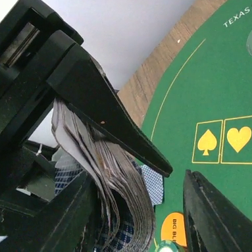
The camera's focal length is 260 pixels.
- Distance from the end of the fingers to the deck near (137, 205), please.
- 0.7 cm.
